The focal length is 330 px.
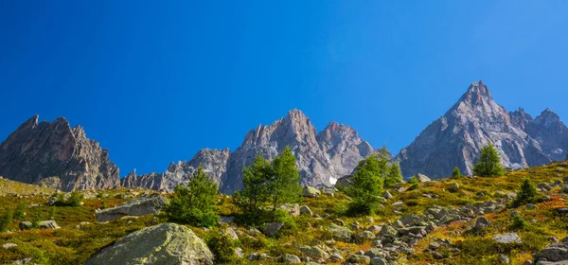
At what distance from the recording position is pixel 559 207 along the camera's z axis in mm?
20266

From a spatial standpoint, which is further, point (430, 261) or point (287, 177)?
point (287, 177)

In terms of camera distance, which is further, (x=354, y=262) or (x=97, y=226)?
(x=97, y=226)

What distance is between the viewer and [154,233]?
46.0ft

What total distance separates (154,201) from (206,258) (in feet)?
86.5

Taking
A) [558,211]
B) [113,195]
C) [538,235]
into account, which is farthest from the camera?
[113,195]

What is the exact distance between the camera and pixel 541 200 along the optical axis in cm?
2480

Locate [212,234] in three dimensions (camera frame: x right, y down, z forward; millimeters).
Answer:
(-3397, 4837, 15516)

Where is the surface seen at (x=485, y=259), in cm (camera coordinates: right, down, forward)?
(797, 504, 1293)

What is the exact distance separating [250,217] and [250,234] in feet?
17.6

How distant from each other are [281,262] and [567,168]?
7047cm

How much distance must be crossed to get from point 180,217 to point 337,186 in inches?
1664

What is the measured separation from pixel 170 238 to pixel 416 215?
2085cm

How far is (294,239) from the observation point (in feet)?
63.5

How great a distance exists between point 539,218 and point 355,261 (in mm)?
12933

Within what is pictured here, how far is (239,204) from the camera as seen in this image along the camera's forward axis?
26.9 meters

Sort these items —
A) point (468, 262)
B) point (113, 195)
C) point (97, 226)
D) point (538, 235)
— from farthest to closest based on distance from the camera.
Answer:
point (113, 195)
point (97, 226)
point (538, 235)
point (468, 262)

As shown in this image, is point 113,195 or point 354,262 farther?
point 113,195

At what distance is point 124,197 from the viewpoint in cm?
5441

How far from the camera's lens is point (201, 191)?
933 inches

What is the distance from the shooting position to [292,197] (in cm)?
2666

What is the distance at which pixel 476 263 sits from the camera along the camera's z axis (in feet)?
41.6

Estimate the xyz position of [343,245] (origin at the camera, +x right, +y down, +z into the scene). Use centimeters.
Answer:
(342, 654, 1888)
